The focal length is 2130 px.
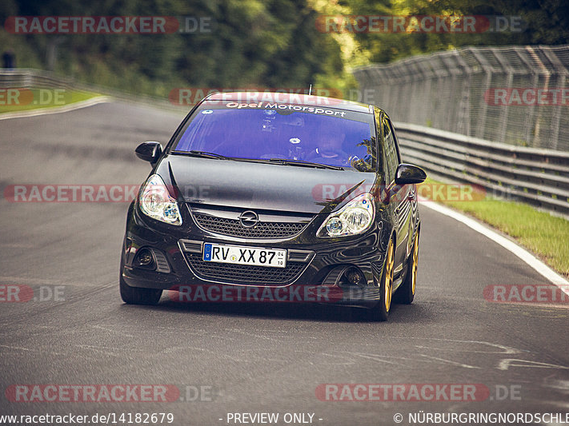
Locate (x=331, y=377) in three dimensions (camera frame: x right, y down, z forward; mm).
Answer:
(257, 899, 11604)

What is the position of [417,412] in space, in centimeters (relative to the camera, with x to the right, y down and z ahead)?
(64, 97, 1030)

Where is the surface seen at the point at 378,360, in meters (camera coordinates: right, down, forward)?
(0.55, 0.87, 12.53)

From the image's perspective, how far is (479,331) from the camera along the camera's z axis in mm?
14853

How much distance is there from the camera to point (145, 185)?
15.6 m

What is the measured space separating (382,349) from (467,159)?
2784cm

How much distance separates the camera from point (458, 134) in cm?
4456

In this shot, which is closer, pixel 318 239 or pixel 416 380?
pixel 416 380

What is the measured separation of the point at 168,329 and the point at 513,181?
21.8m

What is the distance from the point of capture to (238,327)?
47.1ft

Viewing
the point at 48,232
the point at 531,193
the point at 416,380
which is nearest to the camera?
the point at 416,380

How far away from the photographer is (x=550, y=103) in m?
36.1

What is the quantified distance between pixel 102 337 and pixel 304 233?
1.91m

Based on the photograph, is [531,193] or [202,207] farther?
[531,193]

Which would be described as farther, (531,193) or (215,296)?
(531,193)

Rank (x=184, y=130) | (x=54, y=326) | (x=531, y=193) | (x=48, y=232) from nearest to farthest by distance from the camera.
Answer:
1. (x=54, y=326)
2. (x=184, y=130)
3. (x=48, y=232)
4. (x=531, y=193)

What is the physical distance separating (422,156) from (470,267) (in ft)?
89.1

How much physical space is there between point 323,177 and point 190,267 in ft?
4.45

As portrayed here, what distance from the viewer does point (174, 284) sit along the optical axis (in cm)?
1496

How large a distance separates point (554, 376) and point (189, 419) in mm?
2987

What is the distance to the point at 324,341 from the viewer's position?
13627 mm

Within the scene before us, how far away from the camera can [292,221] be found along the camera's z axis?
1462cm

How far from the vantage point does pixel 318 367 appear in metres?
12.1
